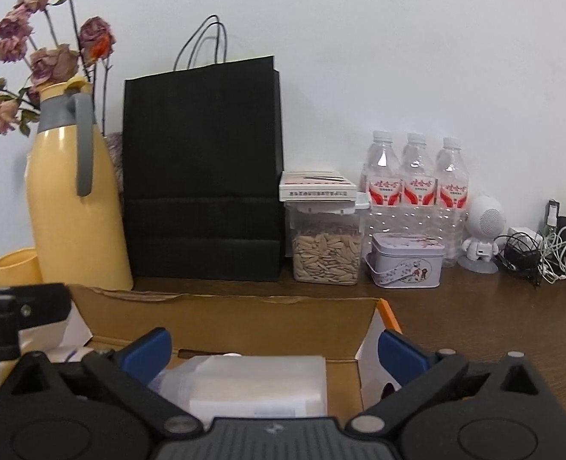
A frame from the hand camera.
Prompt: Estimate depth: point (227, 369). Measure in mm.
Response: ~150 mm

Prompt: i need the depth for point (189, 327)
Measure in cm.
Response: ~28.2 cm

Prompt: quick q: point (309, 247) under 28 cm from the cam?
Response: nope

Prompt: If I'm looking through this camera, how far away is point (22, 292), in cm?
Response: ~9.4 cm

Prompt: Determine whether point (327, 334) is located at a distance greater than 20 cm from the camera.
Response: yep

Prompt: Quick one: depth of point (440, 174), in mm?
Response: ~487 mm

